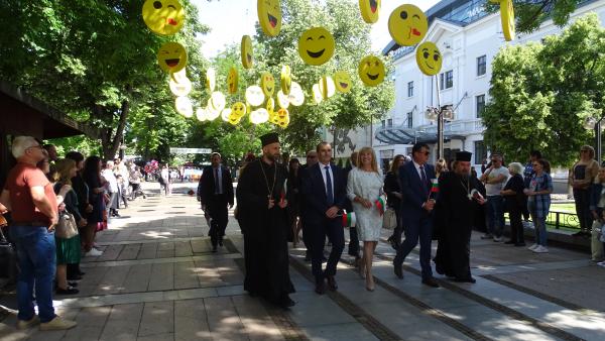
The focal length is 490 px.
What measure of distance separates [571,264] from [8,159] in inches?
372

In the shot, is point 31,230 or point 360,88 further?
point 360,88

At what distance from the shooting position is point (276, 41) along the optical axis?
1379 inches

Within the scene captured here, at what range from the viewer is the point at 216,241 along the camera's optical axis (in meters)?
9.30

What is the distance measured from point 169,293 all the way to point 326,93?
8.79m

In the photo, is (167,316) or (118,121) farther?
(118,121)

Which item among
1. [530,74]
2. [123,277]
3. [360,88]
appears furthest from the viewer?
[360,88]

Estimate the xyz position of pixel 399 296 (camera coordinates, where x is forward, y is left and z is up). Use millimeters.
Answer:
(5988, -1181, -1523)

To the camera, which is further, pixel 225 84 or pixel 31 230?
pixel 225 84

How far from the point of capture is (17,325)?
4.91 m

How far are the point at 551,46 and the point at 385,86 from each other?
58.3 feet

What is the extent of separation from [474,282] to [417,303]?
130 centimetres

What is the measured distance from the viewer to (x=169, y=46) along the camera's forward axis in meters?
8.70

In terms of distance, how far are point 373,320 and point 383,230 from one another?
728 cm

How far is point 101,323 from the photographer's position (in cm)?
504

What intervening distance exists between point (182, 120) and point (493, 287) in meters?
30.7

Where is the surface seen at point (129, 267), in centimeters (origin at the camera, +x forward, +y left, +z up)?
(780, 274, -154)

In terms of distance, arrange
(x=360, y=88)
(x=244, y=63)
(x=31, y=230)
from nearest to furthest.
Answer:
(x=31, y=230) → (x=244, y=63) → (x=360, y=88)

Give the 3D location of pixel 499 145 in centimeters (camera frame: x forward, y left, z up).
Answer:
(2412, -964, 121)

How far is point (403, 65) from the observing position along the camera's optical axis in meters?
47.6

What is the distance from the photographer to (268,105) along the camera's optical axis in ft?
56.7

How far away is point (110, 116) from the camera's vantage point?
24.2m

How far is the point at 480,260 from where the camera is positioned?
27.0 ft
